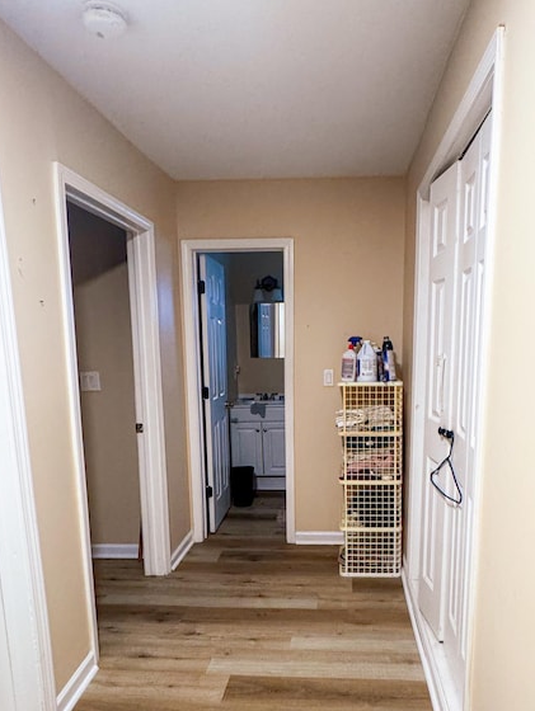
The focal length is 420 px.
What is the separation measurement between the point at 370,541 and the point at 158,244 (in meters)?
2.20

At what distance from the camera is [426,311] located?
2165 mm

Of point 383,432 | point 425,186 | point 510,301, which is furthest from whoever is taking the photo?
point 383,432

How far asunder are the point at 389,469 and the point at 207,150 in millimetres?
2077

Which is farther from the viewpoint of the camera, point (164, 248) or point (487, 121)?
point (164, 248)

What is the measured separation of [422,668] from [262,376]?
285 cm

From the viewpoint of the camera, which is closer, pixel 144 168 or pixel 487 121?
pixel 487 121

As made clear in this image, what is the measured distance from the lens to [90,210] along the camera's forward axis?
1923mm

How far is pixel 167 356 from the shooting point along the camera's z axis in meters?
2.66

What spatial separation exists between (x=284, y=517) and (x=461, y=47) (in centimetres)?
314

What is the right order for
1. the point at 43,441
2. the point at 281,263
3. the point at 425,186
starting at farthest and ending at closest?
the point at 281,263 > the point at 425,186 > the point at 43,441

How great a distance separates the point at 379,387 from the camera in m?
2.51

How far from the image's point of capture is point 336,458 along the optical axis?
113 inches

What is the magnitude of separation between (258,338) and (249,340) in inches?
3.9

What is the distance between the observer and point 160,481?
8.28 feet

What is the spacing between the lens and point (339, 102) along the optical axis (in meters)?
1.81

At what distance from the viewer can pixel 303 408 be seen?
2.87 m

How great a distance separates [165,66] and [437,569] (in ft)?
7.50

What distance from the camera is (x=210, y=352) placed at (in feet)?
10.2

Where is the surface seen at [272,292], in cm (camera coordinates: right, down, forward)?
(5, -62, 417)

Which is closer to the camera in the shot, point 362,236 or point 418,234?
point 418,234

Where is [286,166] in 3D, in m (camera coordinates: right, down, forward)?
(0.12, -1.13, 2.55)

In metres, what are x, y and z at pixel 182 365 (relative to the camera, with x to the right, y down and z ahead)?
(-0.59, 0.07, 2.93)
